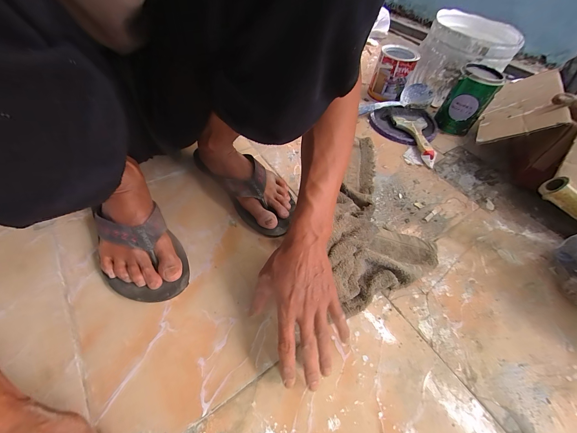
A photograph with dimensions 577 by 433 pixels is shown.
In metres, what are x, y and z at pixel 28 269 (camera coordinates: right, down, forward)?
(-0.399, 0.082, 0.385)

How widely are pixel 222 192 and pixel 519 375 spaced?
0.554 m

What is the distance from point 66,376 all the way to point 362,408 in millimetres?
370

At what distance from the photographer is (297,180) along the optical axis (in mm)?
541

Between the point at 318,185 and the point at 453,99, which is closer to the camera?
the point at 318,185

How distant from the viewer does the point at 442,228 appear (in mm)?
500

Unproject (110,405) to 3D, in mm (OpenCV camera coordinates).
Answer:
(-210, 223, 297)

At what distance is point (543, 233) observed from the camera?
0.510m

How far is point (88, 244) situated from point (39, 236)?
0.088m

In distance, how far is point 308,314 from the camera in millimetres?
312

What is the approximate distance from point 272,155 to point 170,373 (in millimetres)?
445

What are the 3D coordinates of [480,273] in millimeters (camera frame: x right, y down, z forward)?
(342, 102, 448)

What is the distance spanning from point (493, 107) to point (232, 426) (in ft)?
2.854

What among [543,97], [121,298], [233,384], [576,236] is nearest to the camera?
[233,384]

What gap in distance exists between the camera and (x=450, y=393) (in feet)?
1.092

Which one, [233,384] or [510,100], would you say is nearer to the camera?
[233,384]

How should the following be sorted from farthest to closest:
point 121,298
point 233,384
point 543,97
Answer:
point 543,97 → point 121,298 → point 233,384

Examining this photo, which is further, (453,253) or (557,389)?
(453,253)

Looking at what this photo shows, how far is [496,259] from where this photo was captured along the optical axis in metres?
0.470

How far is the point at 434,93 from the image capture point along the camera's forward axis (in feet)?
2.401

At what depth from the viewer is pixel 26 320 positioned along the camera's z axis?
340 millimetres

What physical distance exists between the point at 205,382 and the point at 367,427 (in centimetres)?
20.6

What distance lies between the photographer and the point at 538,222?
53.3cm
